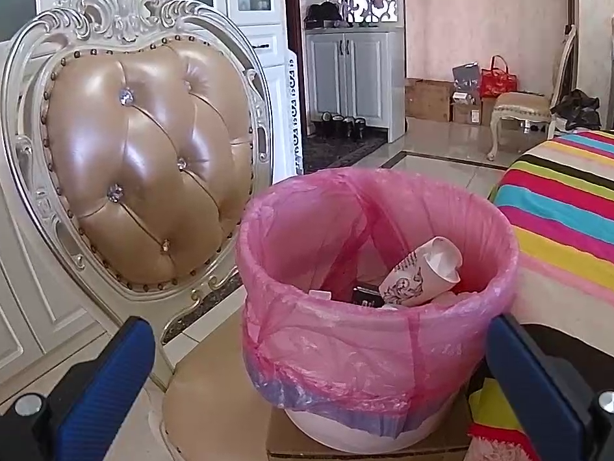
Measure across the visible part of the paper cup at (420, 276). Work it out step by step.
Real size ≈ 8.9 cm
Edges: (382, 300), (460, 252)
Size in the image = √((460 − 382)² + (300 − 252)²) = 92 px
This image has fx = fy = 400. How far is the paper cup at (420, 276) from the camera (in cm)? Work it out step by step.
Depth = focal length × real size ÷ size in the image = 400 × 8.9 ÷ 92 = 38.7 cm
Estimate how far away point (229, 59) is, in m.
0.712
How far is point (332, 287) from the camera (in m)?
0.480
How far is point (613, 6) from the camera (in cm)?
193.1
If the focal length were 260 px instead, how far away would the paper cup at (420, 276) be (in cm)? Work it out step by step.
Depth = focal length × real size ÷ size in the image = 260 × 8.9 ÷ 92 = 25.2 cm
